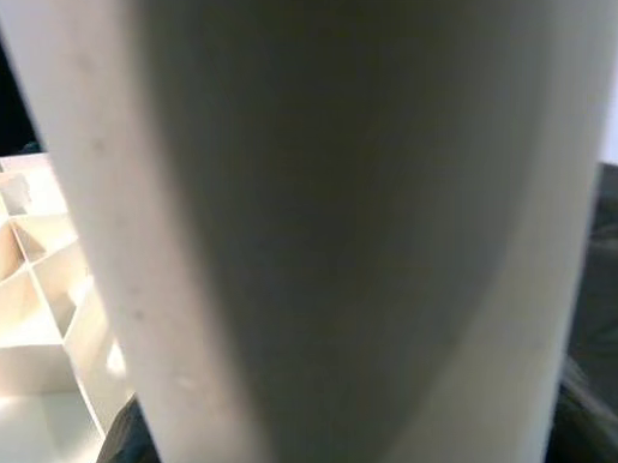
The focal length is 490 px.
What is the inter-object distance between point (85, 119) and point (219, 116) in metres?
0.016

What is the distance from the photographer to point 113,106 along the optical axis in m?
0.047

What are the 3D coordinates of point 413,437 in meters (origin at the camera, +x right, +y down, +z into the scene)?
(0.012, 0.024, 0.057)

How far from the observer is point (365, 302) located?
5.0 centimetres

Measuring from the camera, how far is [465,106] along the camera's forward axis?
0.151ft

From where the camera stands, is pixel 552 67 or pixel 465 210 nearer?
pixel 465 210

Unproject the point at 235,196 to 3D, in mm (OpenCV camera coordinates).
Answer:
(-7, -3, 46)

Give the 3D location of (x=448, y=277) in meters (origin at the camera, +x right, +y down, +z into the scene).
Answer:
(0.014, 0.005, 0.051)

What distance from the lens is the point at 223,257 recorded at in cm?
4.9

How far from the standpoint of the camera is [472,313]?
0.053 meters

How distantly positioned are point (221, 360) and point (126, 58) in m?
0.033

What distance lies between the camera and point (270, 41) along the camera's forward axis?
0.137 feet

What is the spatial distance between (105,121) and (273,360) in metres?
0.031

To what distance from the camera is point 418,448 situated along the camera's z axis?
5.8cm

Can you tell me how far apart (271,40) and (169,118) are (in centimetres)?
1.2

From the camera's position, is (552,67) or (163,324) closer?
(163,324)

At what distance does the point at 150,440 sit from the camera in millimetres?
63

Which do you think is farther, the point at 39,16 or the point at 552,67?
the point at 552,67

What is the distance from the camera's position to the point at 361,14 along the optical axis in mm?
42

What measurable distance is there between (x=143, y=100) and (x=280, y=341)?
1.10 inches

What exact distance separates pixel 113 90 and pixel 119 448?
0.150 ft
